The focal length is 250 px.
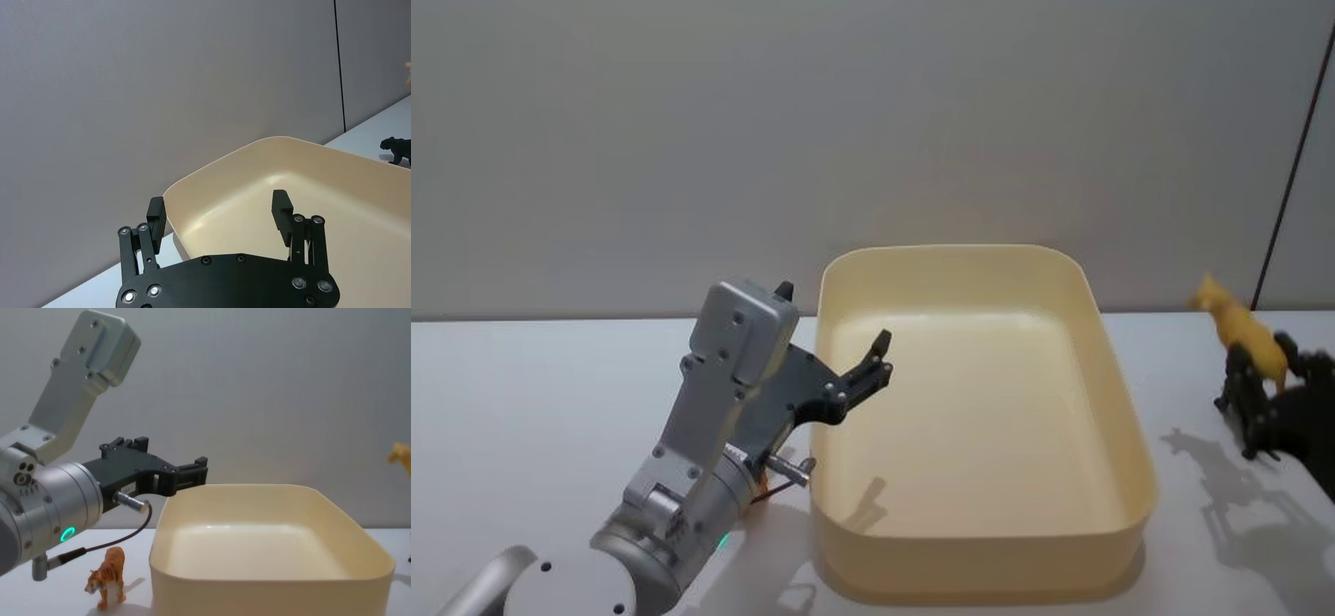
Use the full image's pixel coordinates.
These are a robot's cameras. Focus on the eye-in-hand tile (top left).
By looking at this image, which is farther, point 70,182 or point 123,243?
point 70,182

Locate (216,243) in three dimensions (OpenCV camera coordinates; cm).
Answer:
(1.4, 13.4, 36.2)

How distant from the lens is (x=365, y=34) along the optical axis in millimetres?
522

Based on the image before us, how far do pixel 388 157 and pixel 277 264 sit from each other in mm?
450

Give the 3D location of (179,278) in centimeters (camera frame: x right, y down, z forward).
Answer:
(-1.2, 5.9, 11.5)

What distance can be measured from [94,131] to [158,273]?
0.257 metres

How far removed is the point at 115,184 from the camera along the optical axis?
356 mm

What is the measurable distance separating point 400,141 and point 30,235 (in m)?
0.538

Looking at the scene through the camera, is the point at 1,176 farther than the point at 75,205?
No

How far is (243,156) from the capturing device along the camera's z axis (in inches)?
17.38

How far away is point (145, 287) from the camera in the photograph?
0.368 ft

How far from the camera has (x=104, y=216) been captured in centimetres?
35.9

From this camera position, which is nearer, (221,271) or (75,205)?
(221,271)

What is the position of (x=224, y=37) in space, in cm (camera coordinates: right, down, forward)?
(2.7, -17.2, 38.2)

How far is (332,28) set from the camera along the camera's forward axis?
18.75 inches

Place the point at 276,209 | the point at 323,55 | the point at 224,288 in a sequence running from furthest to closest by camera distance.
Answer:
the point at 323,55, the point at 276,209, the point at 224,288

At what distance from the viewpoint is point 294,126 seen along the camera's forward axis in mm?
496

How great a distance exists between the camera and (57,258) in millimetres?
340

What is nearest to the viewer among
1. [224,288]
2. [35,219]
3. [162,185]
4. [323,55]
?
[224,288]

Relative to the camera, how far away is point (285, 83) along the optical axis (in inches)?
18.09

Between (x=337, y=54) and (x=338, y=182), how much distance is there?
0.924 ft

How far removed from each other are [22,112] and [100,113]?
8.3cm

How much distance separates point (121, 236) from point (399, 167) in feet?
0.987
